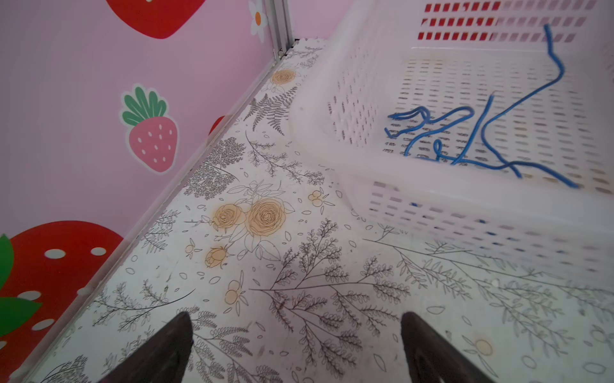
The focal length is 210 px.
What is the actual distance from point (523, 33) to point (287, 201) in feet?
1.114

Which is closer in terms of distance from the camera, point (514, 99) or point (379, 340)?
point (379, 340)

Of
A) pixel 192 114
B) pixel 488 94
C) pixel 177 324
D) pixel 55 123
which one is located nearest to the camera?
pixel 177 324

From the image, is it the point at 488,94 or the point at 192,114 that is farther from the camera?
the point at 192,114

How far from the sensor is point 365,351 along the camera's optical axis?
0.462 feet

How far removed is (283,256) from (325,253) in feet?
0.117

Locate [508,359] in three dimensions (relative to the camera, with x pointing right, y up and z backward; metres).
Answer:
(0.124, -0.090, -0.128)

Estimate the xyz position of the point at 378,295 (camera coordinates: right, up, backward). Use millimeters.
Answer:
(57, -66, -157)

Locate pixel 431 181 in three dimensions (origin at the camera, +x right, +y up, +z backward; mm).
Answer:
(52, 6, -85)

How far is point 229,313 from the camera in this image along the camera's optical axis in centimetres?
16.8

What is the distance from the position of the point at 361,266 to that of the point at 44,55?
0.324 meters

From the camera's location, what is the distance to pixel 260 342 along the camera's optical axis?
0.154 metres

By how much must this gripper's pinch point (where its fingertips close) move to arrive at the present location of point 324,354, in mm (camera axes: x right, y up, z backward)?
(17, -48, -49)

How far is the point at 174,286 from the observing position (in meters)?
0.187

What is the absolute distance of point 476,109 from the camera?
23.0 centimetres

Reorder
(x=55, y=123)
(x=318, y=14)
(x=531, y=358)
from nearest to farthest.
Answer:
(x=531, y=358) < (x=55, y=123) < (x=318, y=14)

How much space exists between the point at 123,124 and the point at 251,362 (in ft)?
0.916

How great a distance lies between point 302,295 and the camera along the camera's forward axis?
16.6 centimetres

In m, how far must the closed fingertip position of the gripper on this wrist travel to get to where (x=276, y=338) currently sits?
0.075

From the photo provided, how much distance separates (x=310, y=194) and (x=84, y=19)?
26.7 cm

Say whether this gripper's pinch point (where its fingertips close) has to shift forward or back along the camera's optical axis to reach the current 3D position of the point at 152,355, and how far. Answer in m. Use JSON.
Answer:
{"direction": "back", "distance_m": 0.026}

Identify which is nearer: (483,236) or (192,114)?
(483,236)

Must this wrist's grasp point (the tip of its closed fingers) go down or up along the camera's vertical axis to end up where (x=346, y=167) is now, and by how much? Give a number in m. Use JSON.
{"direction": "up", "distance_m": 0.064}

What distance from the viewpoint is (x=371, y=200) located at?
0.140 metres

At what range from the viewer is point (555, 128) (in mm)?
201

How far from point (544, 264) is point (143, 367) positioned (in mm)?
209

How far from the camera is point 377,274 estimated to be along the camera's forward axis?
0.536ft
